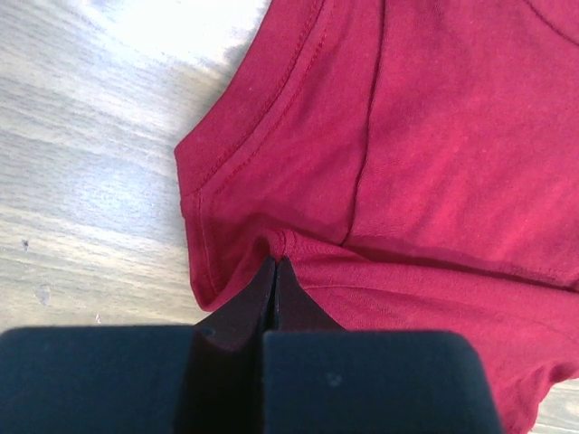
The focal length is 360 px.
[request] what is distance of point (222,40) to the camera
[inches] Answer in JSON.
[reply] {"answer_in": 5.6}
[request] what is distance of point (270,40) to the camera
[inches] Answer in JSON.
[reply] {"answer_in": 5.6}
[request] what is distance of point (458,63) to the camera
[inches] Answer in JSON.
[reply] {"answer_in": 6.4}
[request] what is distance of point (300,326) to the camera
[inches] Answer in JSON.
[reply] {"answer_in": 3.1}
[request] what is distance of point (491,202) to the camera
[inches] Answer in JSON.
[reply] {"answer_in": 7.6}
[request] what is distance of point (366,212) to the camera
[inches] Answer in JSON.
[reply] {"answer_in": 7.0}
